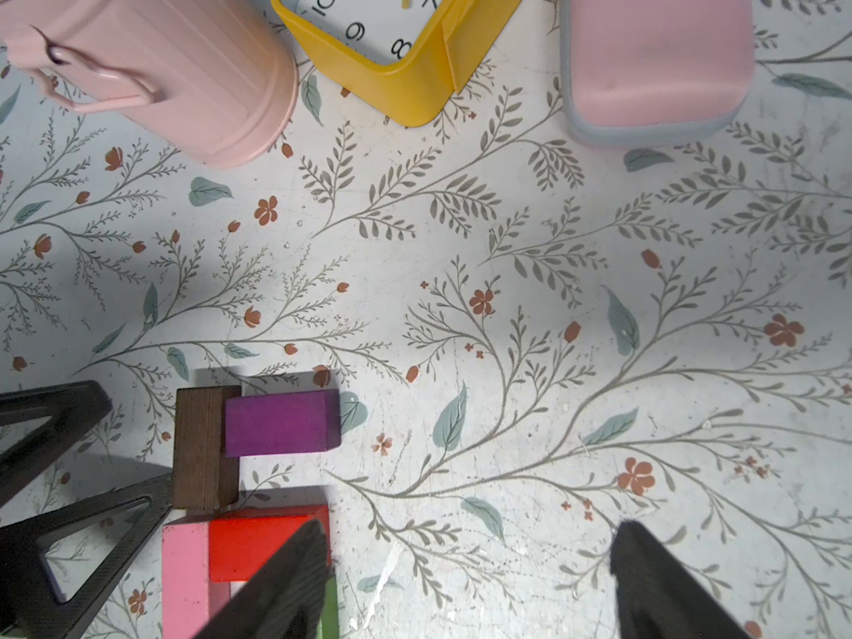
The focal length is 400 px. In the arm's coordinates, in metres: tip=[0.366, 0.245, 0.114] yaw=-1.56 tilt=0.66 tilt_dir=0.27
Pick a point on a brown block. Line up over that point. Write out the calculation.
Brown block: pixel (206, 447)
Spot straight below the gripper: (518, 467)
Error right in the image ≈ -0.164 m
Error up in the image ≈ 0.004 m
Image right, in the arm's axes = (cos(yaw), sin(yaw)) = (cos(-1.56), sin(-1.56)) = (0.011, -1.000)
Image up, in the arm's axes = (-sin(yaw), cos(yaw)) = (1.000, 0.011)
Move = error right × image right + error up × image up = -0.164 × (0.011, -1.000) + 0.004 × (1.000, 0.011) = (0.002, 0.164) m
Goal = tip + move = (0.366, 0.245) + (0.002, 0.164) = (0.368, 0.409) m
Distance to move = √(0.002² + 0.164²) = 0.164 m
Already lined up (within 0.02 m)? 0.164 ≥ 0.02, so no
